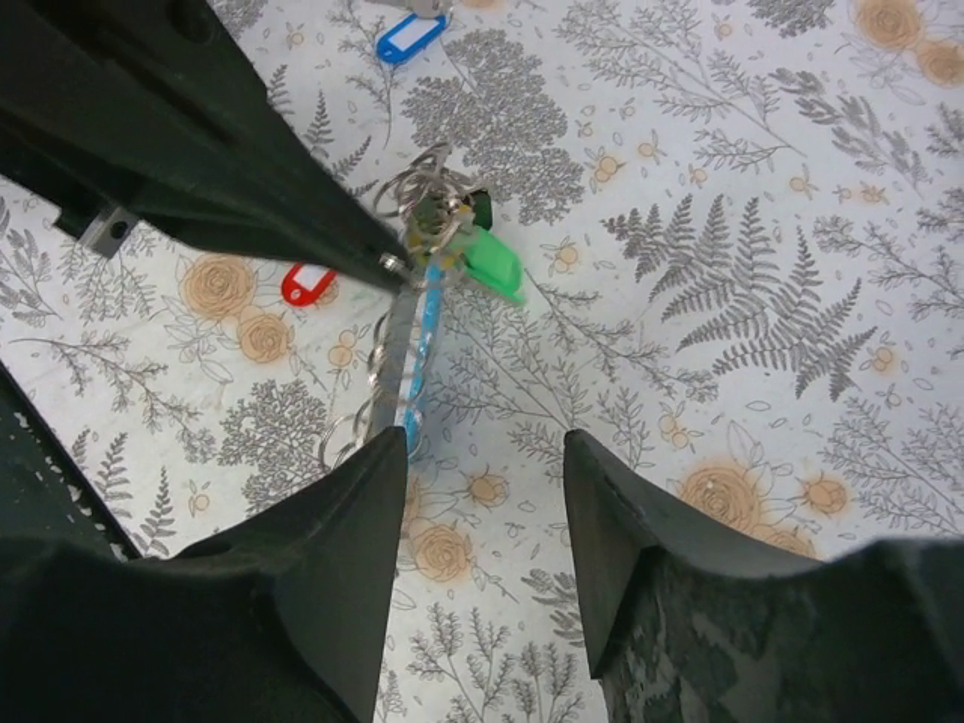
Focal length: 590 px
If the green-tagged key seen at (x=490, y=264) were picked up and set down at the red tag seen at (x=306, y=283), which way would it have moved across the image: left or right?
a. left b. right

a

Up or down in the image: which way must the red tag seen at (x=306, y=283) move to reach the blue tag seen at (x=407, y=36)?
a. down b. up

b

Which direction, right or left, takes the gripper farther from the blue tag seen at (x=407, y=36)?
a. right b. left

a

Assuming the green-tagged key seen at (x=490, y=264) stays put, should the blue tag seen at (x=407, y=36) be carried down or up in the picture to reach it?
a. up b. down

b

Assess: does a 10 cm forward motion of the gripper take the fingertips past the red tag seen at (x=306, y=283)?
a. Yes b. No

b

